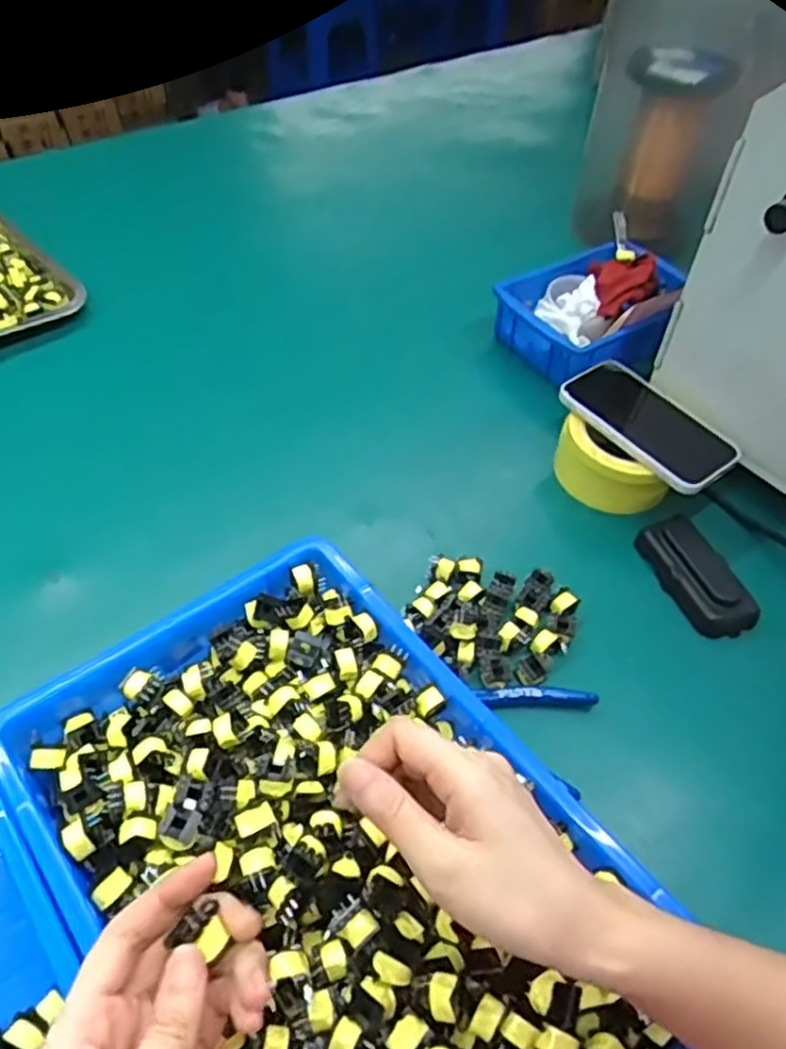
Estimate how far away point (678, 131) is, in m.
0.753
